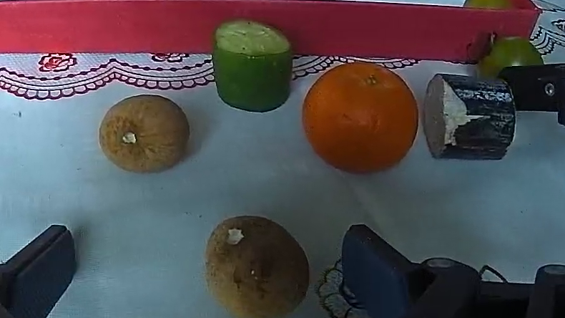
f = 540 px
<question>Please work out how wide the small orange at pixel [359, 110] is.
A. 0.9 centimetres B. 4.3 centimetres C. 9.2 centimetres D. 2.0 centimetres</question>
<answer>B</answer>
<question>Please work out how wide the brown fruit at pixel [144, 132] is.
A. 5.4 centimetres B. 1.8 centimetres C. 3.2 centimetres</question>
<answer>C</answer>
